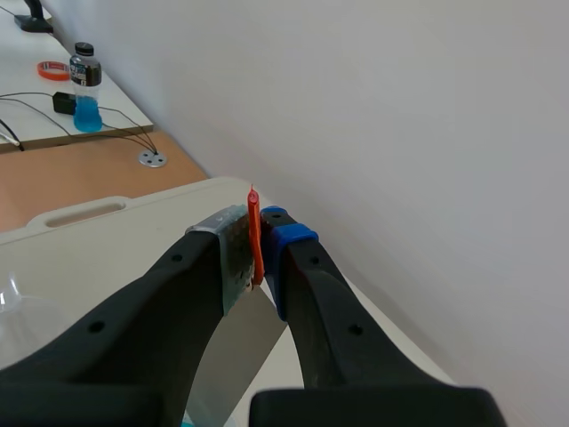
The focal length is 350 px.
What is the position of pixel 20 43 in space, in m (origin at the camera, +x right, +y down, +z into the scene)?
(-0.887, -0.554, 1.132)

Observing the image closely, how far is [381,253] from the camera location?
2.175 ft

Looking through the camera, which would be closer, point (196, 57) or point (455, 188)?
point (455, 188)

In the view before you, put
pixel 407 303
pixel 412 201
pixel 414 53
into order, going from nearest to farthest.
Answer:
pixel 414 53, pixel 412 201, pixel 407 303

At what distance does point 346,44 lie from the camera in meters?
0.587

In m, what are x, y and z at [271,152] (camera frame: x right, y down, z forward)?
(-0.041, -0.131, 0.782)

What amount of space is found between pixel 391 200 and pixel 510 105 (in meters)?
0.231

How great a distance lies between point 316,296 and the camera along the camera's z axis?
0.247 feet

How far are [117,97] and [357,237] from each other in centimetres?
88.4

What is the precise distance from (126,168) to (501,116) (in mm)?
815

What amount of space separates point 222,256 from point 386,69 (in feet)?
1.772

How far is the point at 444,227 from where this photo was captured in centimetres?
56.7

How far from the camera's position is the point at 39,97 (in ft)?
3.128

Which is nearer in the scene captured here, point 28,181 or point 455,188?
point 455,188

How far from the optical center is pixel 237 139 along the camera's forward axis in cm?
84.4

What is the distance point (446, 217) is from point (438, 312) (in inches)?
7.11

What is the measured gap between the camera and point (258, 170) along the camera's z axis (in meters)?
0.827

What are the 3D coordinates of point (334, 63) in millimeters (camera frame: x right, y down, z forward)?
(80, -261, 614)

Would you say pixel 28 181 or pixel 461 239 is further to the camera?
pixel 28 181

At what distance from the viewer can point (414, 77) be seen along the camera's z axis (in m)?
0.530

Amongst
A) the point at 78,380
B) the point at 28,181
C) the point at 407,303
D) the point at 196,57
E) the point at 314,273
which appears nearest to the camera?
the point at 78,380

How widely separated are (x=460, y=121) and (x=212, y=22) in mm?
590

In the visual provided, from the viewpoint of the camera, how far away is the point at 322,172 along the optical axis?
0.703m
